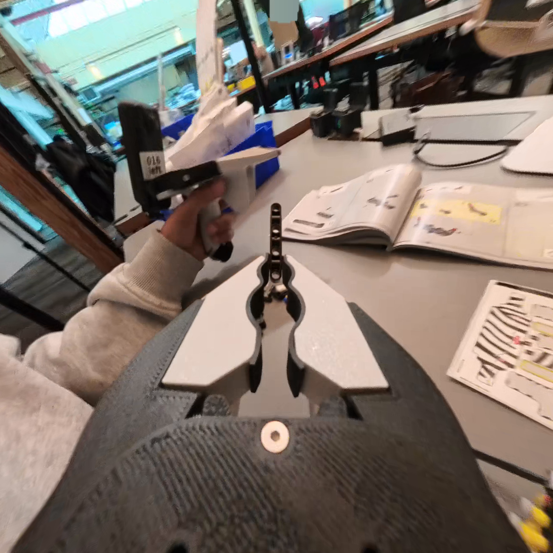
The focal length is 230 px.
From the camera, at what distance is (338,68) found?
2122mm

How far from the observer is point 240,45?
14.173 feet

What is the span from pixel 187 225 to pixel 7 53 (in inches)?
250.12

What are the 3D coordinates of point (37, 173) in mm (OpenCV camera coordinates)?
(-585, -253, 569)

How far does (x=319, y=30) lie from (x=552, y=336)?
3.092 metres

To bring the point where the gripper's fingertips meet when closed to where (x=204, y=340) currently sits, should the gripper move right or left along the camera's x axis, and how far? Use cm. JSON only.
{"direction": "left", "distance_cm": 2.4}

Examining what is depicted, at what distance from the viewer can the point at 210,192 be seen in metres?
0.267

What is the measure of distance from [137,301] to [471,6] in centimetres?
208.8

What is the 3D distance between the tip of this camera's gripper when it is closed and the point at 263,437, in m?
0.114

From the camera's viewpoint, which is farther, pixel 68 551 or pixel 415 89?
pixel 415 89

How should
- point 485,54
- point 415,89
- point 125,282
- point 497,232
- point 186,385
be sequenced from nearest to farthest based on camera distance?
point 186,385 < point 497,232 < point 125,282 < point 485,54 < point 415,89

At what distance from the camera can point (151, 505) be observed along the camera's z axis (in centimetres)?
4.1

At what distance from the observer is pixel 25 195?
1328 mm

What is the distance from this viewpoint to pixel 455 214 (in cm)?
25.9

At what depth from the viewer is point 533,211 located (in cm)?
23.8

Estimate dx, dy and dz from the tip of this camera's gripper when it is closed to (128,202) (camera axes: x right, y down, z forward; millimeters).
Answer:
(-492, -232, 618)

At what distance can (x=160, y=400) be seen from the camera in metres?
0.060

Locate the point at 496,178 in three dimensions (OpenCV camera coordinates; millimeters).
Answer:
(280, -125, 295)

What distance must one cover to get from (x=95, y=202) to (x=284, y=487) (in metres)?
2.396

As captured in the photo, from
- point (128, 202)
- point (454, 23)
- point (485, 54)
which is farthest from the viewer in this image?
point (485, 54)

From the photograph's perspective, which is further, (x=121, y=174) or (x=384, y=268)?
(x=121, y=174)

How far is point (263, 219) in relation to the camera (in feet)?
1.410

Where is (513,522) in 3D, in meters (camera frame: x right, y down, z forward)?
(0.117, 0.121, 0.114)

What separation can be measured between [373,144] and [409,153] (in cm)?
10.5

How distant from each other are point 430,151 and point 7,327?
3344 mm

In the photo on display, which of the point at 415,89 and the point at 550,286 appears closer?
the point at 550,286

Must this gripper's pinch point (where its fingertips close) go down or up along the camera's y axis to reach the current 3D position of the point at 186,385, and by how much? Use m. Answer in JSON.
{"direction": "down", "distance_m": 0.044}
